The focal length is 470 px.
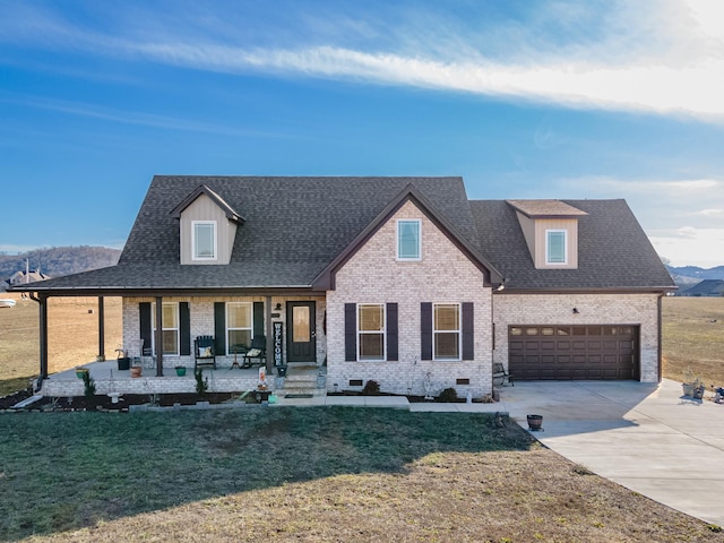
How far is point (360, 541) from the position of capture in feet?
21.7

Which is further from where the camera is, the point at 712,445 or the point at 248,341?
the point at 248,341

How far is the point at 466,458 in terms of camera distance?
10031 mm

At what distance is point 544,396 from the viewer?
15570 millimetres

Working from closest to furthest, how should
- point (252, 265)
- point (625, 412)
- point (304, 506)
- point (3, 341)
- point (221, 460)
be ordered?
1. point (304, 506)
2. point (221, 460)
3. point (625, 412)
4. point (252, 265)
5. point (3, 341)

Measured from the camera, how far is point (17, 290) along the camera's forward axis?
15594mm

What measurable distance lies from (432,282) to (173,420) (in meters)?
8.72

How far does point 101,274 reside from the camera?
1656 centimetres

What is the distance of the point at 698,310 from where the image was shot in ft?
184

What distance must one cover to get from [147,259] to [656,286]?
19195 mm

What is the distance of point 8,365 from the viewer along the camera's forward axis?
21.5 metres

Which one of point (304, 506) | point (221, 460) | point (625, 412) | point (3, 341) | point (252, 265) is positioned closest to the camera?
point (304, 506)

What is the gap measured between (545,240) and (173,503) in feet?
52.4

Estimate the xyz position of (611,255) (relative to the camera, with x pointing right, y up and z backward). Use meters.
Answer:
(10.10, 0.66, -19.08)

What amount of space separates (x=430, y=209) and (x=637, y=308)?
942cm

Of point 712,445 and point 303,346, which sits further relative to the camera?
point 303,346

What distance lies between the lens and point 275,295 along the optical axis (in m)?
16.2

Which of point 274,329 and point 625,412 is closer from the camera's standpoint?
point 625,412

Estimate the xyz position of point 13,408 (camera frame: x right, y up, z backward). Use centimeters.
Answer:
(-1041, -410, -1406)

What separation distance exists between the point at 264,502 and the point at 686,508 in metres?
6.98

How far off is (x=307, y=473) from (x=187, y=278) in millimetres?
9431

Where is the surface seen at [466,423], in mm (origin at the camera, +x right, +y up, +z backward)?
(2797, -4067, -12602)

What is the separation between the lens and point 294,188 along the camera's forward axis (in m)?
20.8
